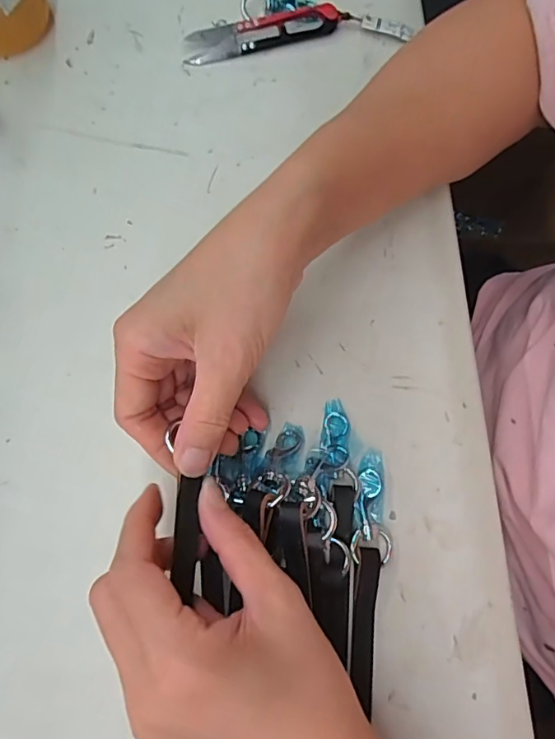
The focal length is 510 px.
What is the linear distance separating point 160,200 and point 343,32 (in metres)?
0.17

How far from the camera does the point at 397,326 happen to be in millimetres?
300

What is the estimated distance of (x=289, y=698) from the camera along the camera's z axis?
0.626ft

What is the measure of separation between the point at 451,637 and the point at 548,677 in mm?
187

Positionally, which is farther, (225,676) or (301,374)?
(301,374)

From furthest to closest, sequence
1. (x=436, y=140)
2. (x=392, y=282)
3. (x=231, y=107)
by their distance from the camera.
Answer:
(x=231, y=107) > (x=392, y=282) > (x=436, y=140)

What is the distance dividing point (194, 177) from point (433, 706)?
1.073ft

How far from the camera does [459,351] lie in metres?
0.29

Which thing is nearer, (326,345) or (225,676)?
(225,676)

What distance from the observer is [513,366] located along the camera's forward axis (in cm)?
36.4

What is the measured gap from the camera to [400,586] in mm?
265

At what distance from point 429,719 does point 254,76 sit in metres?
0.39

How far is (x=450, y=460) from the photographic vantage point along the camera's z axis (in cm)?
27.9

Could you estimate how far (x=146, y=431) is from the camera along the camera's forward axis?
0.24 m

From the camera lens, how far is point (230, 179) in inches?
12.81

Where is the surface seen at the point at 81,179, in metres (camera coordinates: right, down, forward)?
(-0.126, -0.122, 0.324)

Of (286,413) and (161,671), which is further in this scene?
(286,413)

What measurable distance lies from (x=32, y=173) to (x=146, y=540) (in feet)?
0.82

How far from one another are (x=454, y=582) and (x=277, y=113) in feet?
1.00

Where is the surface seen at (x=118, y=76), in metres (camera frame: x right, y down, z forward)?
(-0.108, -0.200, 0.344)

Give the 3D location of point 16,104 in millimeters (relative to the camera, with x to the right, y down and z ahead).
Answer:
(-174, -177, 337)

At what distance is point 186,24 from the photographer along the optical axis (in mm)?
351

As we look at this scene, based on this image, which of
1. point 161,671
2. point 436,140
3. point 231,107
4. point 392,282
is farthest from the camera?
point 231,107
